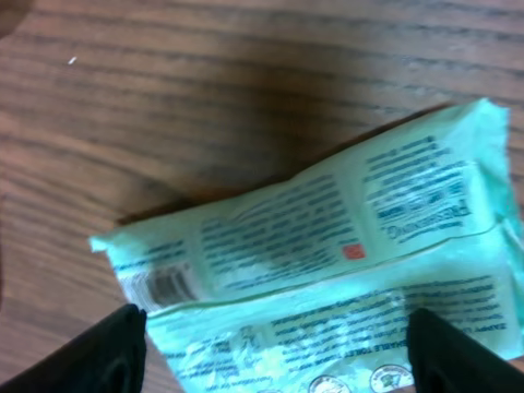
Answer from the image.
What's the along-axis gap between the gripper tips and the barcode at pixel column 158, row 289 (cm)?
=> Approximately 1.1cm.
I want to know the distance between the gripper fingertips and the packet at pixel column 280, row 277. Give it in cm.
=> It's 1.2cm.
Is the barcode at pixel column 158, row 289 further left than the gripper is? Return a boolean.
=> True
